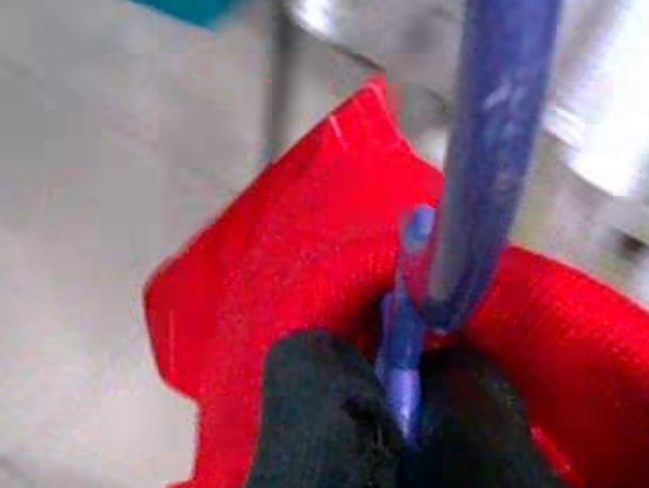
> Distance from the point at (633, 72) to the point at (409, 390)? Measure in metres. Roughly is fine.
0.38
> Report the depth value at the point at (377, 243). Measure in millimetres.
91
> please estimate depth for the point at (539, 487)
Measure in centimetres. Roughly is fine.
6
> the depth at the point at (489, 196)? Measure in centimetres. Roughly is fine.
6
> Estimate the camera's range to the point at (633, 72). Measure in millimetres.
403
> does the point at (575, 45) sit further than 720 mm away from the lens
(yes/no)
no
